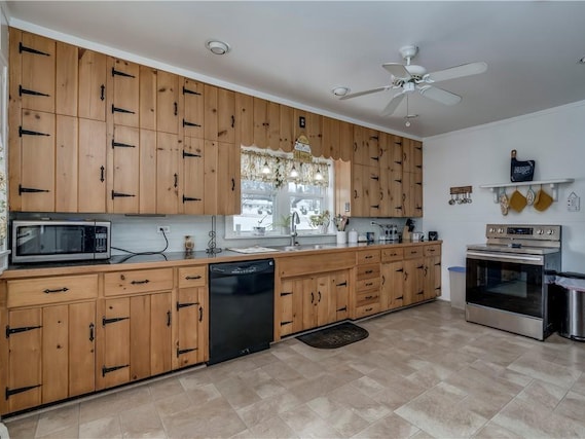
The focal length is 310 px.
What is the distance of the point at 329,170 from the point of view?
4.48m

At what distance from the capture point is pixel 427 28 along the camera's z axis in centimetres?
226

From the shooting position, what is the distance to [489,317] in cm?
370

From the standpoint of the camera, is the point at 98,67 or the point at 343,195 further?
the point at 343,195

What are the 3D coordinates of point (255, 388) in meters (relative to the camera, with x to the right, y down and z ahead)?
(-0.28, 1.30, 2.44)

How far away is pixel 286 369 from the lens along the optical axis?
2.72 m

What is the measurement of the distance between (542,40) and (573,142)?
6.44 ft

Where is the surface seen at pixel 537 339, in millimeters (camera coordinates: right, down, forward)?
(2645, 1299, 3302)

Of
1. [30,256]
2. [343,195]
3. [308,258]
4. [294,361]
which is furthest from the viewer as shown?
[343,195]

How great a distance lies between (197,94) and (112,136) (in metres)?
0.86

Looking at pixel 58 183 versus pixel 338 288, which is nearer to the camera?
pixel 58 183

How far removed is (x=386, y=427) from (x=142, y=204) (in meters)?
2.48

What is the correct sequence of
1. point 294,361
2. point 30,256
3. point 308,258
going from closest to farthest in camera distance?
point 30,256
point 294,361
point 308,258

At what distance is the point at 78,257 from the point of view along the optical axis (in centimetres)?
246

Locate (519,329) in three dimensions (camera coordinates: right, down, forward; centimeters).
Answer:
(256, 124, 344)

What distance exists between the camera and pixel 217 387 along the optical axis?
8.07ft

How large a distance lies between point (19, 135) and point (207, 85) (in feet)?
4.99

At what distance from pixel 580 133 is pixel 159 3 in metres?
4.53

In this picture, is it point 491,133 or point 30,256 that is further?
point 491,133

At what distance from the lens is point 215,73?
3.04 m

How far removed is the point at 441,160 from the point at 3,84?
204 inches

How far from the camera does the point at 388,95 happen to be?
348 cm

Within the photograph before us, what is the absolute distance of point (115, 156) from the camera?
262cm
